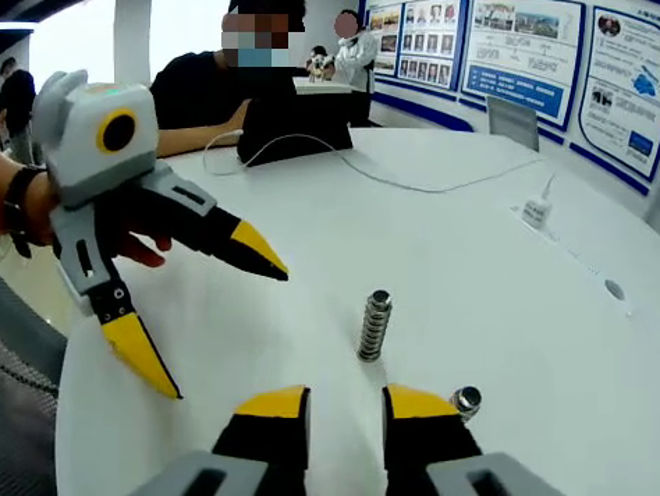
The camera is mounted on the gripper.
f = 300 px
Estimate the distance from the camera to the spring near (376, 322). No need to be exact.
172 mm

Estimate the distance from the camera to the spot at (510, 101). No need to be exact.
1863 mm

Estimate the distance from the camera to the spot at (173, 55). No need to be exact.
3087 mm

Estimate the distance from the camera to the spot at (275, 160). No need to be exact.
509 mm

Estimate the distance from the camera to the spot at (206, 188). No need to be exact.
410 mm

